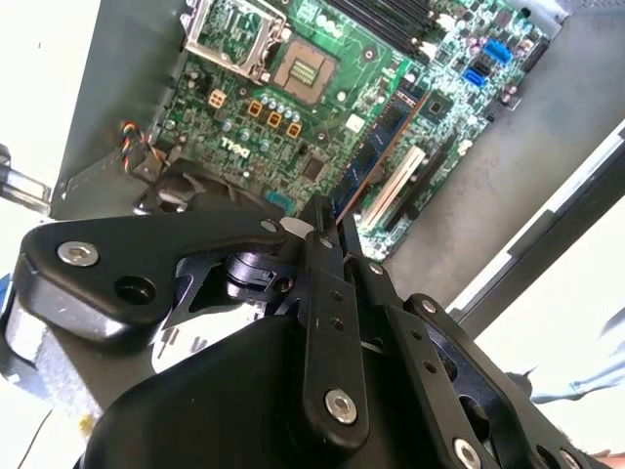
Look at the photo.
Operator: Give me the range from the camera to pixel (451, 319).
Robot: Roughly 11.5 cm from the viewpoint.
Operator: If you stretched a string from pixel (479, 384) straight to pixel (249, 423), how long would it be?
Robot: Around 6.1 cm, point to point.
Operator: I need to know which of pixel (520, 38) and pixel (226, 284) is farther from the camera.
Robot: Pixel (520, 38) sits farther back.
